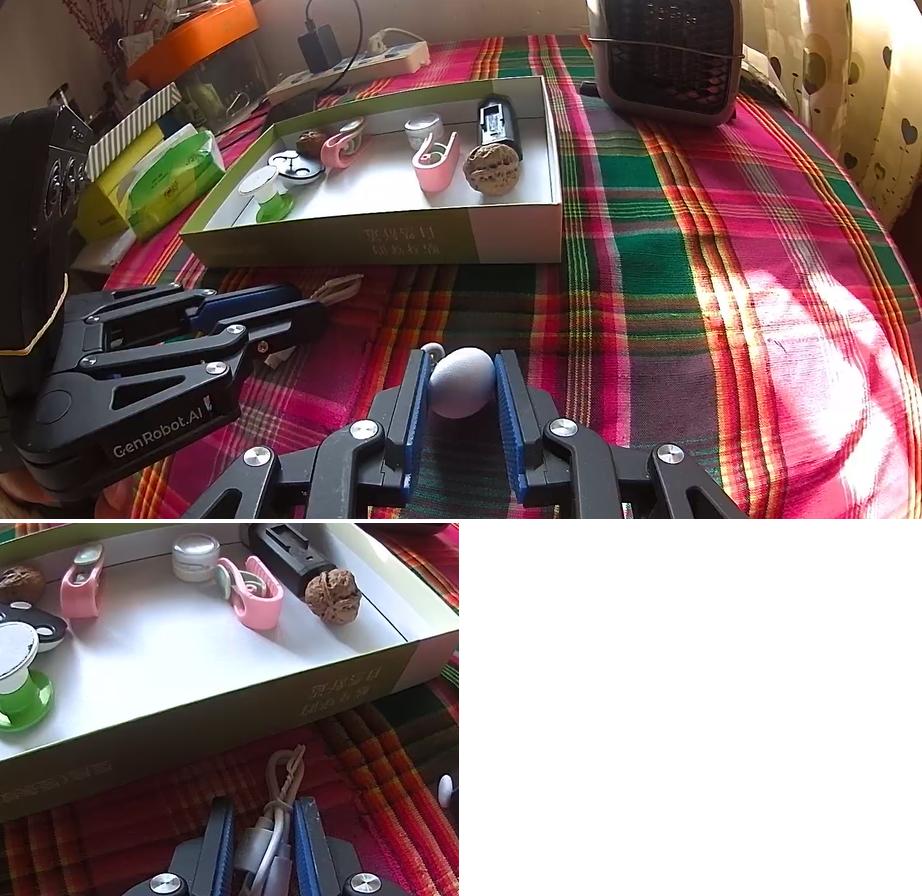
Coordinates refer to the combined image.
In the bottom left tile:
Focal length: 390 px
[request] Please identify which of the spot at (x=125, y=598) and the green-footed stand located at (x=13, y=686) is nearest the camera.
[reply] the green-footed stand located at (x=13, y=686)
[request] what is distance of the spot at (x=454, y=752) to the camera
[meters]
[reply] 0.149 m
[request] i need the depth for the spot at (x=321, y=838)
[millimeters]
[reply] 94 mm
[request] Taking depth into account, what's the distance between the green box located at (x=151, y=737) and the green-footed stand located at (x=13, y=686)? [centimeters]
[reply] 6.4 cm
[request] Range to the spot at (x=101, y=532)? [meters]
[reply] 0.195 m
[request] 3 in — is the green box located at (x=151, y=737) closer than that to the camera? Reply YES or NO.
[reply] NO
